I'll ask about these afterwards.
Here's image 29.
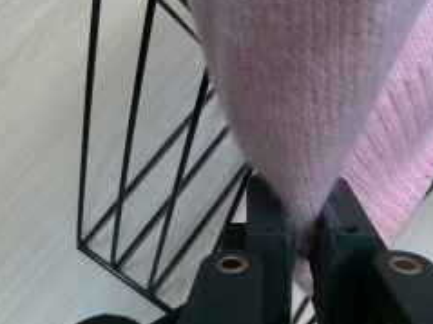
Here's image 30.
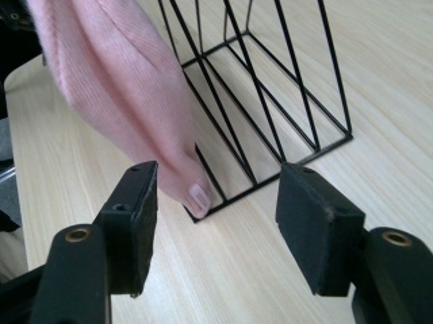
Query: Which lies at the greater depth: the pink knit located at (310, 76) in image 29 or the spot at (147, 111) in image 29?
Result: spot at (147, 111) in image 29
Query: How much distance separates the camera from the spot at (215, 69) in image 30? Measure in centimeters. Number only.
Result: 35.0
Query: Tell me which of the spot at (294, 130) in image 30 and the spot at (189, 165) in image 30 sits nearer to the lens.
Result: spot at (189, 165) in image 30
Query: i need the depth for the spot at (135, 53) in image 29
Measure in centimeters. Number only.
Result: 37.7
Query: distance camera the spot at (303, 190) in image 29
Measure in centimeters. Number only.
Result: 8.8
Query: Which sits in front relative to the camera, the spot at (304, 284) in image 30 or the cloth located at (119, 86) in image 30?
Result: cloth located at (119, 86) in image 30
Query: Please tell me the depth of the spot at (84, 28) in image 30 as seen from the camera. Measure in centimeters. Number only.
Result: 14.7
